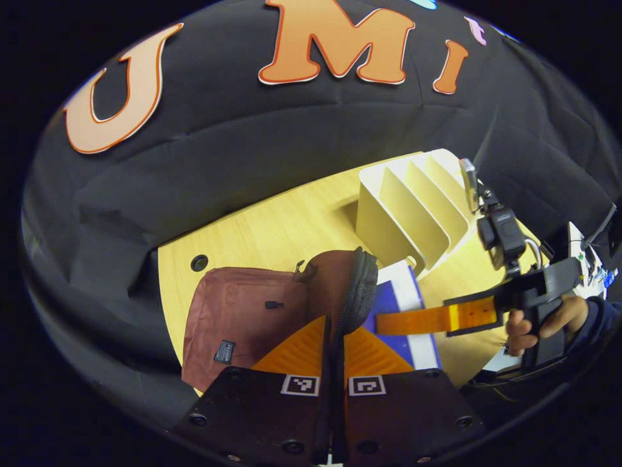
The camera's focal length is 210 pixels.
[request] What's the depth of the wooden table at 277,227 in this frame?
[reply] Looks like 22.0 in.
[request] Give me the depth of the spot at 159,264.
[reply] Estimated at 19.6 in.
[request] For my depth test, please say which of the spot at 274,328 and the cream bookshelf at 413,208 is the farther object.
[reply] The cream bookshelf at 413,208 sits farther back.
